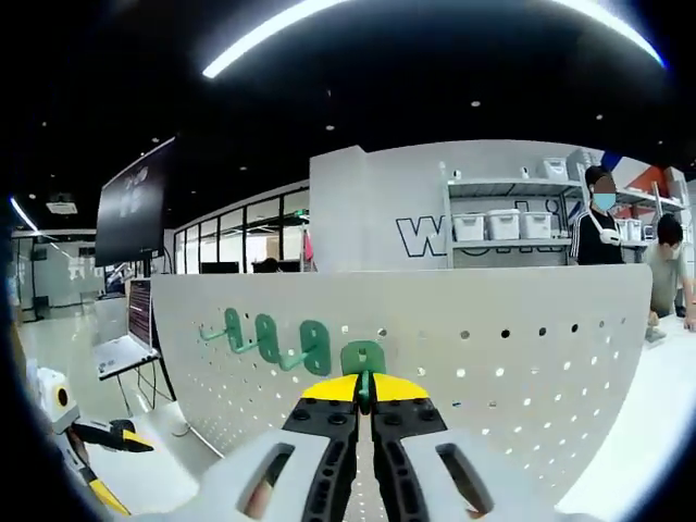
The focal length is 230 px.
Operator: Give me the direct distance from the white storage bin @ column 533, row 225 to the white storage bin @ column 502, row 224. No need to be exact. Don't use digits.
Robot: thirty-one centimetres
